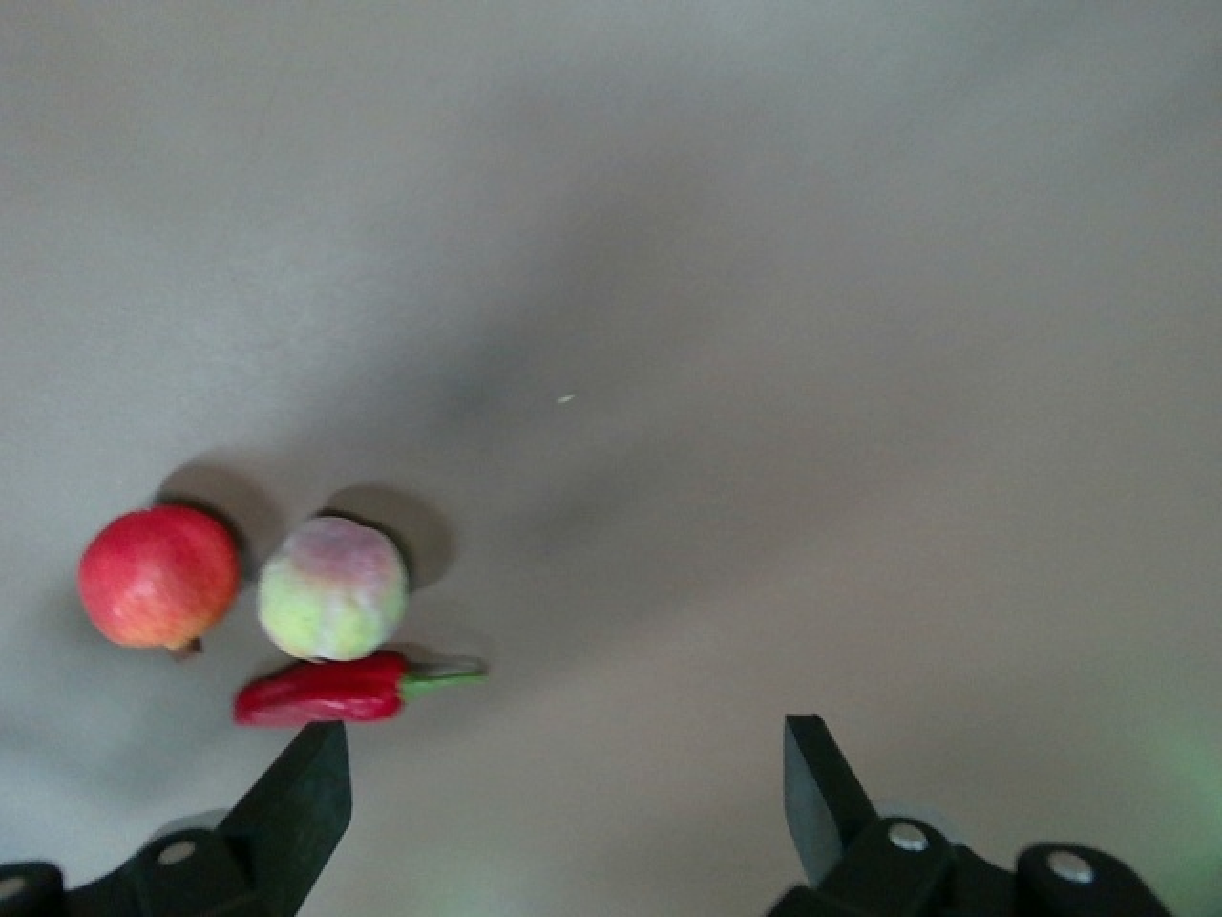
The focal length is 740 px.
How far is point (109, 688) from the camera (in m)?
0.52
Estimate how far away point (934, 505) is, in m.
0.39
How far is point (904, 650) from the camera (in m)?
0.45
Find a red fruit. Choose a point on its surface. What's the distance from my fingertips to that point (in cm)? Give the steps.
Where the fingertips would meet: pixel (567, 730), depth ≈ 16.4 cm
Red fruit: pixel (159, 577), depth ≈ 38.4 cm
Forward = object depth - fingertip depth = 38.4 - 16.4 = 22.0 cm
Right of the fingertips ≈ -22.8 cm
Down from the fingertips ≈ 0.1 cm
Distance = √(forward² + right² + down²) = √(22.0² + (-22.8)² + 0.1²) = 31.7 cm
